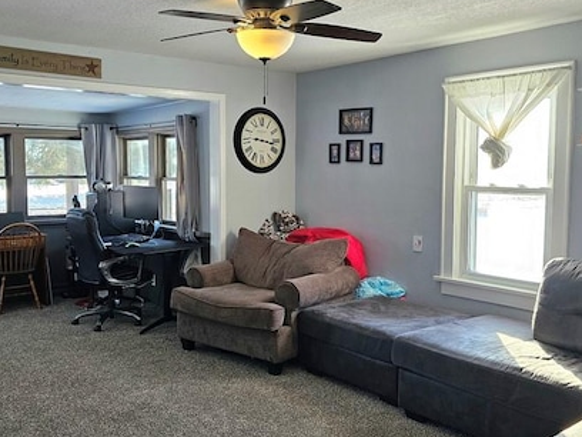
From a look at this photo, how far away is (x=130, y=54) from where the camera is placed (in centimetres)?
459

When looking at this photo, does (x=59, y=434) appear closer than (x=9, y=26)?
Yes

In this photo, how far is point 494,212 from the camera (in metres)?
4.25

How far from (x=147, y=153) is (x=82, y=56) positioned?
8.59ft

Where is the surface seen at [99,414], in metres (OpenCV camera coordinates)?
(-1.11, 1.14, 3.39)

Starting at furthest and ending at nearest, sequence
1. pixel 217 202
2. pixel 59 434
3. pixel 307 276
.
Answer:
pixel 217 202 > pixel 307 276 > pixel 59 434

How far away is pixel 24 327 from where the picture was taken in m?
5.36

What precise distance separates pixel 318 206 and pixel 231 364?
183 cm

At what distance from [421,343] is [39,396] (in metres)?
2.37

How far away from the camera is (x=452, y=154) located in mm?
4381

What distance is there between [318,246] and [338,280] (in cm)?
34

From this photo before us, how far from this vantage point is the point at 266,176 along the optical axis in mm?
5487

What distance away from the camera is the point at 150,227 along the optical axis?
21.1 feet

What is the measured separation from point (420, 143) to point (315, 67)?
128cm

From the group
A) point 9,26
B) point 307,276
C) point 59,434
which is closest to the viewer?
point 59,434

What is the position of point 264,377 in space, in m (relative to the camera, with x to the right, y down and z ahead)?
(-0.18, 1.08, 4.03)

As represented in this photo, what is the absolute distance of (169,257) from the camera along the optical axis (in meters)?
5.66

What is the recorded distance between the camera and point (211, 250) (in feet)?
17.6

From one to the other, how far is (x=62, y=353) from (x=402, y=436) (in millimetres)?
2764

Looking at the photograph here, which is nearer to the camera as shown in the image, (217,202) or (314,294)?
(314,294)

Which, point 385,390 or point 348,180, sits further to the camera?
point 348,180

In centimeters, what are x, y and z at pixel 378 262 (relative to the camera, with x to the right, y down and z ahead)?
(73, 36, 496)

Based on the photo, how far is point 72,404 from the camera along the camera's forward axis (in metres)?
3.54
